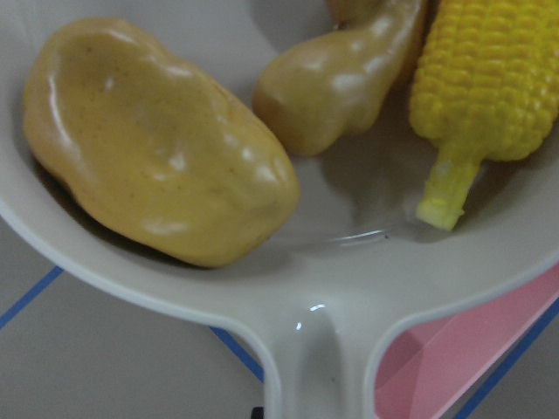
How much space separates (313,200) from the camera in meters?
0.178

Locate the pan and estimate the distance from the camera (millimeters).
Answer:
(322, 322), 134 millimeters

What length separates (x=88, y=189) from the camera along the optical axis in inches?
5.53

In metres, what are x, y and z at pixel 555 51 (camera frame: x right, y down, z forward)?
(0.106, -0.061, 0.154)

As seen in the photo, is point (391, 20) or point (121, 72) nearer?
point (121, 72)

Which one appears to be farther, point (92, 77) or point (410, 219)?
point (410, 219)

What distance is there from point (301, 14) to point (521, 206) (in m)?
0.119

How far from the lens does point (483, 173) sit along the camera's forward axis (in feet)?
0.551

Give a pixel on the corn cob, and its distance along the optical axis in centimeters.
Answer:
[490, 74], 14.7 centimeters

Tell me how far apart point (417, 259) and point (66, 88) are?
137mm

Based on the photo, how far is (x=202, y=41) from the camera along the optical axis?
0.178 meters

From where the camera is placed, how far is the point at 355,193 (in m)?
0.180

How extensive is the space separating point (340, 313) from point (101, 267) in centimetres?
7.7

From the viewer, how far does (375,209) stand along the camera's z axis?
179 millimetres

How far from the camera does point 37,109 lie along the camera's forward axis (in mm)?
137

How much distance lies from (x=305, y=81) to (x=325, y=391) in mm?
111

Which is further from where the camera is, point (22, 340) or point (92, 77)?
point (22, 340)

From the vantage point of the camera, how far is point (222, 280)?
5.72 inches

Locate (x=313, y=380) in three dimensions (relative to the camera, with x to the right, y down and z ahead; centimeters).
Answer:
(1.0, 4.9, 11.9)
